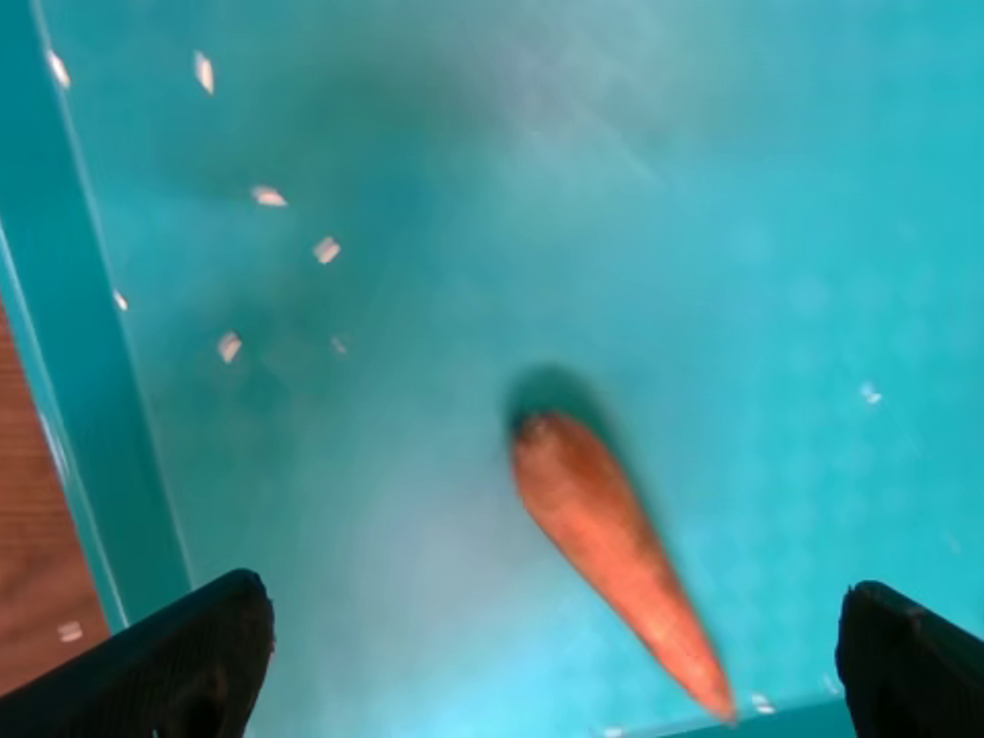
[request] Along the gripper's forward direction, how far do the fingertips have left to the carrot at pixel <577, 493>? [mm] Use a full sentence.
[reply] The along-axis distance from the fingertips to the carrot at pixel <577, 493> works out to 73 mm.
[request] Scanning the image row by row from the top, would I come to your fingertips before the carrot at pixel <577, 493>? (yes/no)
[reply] No.
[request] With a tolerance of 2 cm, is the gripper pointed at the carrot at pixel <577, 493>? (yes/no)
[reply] No.
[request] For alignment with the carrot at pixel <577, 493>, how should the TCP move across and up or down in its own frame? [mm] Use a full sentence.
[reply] To center the carrot at pixel <577, 493> on the tool axis, the gripper moves 6 mm to the right and 34 mm down.
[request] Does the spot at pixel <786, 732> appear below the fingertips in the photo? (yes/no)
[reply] Yes.
